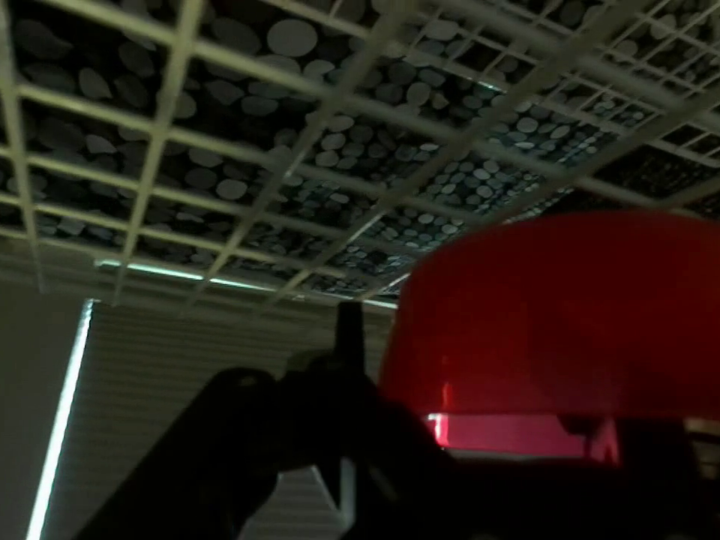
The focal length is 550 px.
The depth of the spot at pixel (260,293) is 202 mm.
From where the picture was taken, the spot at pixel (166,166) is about 126 mm away.
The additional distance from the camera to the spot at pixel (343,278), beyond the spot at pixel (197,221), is 33 mm.
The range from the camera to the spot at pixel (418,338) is 126 mm.
